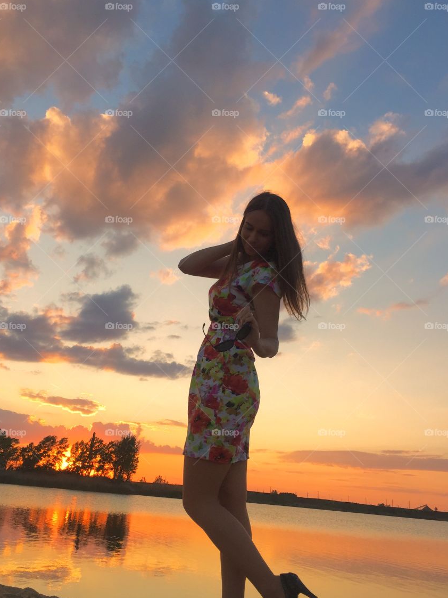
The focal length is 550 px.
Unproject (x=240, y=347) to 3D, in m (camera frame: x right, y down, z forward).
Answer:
(0.07, 0.21, 2.45)

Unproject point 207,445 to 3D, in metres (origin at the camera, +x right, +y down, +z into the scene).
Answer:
(-0.07, 0.63, 2.36)

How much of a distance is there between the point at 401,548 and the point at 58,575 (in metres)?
9.94

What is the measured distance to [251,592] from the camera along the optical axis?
4733mm

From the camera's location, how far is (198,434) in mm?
2387

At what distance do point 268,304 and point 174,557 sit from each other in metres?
4.65

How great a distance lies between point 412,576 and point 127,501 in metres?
26.1

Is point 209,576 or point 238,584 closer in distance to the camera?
point 238,584

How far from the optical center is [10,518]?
8.13 m

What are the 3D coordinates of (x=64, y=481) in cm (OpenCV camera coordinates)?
(-1393, 1590, 4799)

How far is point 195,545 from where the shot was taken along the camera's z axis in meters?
7.55

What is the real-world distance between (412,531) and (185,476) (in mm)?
26128

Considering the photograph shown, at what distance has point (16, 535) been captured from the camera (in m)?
6.19

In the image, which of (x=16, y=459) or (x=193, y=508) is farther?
(x=16, y=459)

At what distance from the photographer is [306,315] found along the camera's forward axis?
8.60 feet

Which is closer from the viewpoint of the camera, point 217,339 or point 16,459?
point 217,339

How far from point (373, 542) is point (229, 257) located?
500 inches

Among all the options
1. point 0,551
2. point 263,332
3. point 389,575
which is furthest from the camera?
point 389,575

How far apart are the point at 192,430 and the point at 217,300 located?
23.2 inches

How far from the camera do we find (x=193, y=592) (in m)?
4.35

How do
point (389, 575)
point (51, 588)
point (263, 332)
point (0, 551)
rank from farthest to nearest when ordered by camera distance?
point (389, 575) > point (0, 551) > point (51, 588) > point (263, 332)

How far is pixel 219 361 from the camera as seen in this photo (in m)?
2.43

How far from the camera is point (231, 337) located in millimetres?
2446
